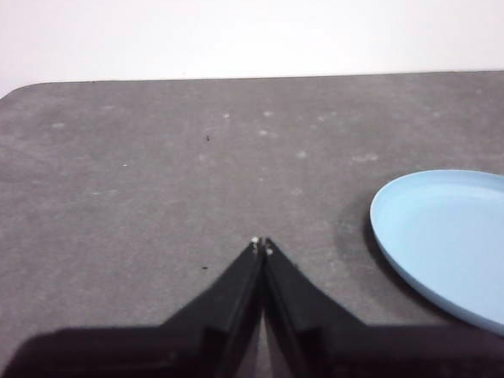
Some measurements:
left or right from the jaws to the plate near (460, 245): right
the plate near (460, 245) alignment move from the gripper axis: 167 millimetres to the right / 100 millimetres down
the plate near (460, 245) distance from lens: 328 millimetres
